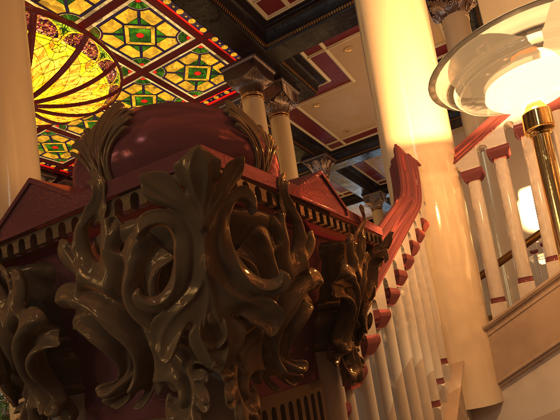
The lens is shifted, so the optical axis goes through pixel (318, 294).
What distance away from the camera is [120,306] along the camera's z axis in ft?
1.54

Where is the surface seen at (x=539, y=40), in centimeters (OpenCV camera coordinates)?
(57, -66, 124)

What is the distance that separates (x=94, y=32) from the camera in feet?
22.1

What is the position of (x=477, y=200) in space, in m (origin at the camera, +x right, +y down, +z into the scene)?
(0.74, -0.44, 2.21)

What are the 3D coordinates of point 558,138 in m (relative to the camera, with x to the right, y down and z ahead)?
(1.04, -0.68, 2.07)

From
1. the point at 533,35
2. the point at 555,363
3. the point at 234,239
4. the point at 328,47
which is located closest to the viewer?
the point at 234,239

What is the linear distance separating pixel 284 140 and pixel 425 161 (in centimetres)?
641

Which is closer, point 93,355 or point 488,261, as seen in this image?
point 93,355

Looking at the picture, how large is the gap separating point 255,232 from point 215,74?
8737 mm

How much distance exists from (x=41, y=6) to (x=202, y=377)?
767 centimetres

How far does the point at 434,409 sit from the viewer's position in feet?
5.76

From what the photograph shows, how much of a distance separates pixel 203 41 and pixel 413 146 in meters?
6.32

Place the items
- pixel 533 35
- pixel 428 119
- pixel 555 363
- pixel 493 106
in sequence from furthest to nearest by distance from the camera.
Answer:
pixel 428 119 > pixel 555 363 > pixel 493 106 > pixel 533 35

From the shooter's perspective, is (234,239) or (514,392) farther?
(514,392)

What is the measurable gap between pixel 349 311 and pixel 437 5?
283 inches

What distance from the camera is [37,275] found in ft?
1.76

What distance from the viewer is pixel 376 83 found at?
2343 mm

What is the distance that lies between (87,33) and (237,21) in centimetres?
207

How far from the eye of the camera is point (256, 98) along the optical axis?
24.6ft

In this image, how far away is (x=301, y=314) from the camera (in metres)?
0.54

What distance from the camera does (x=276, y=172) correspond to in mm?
696

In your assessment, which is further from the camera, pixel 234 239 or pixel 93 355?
pixel 93 355

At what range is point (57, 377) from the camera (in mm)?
579
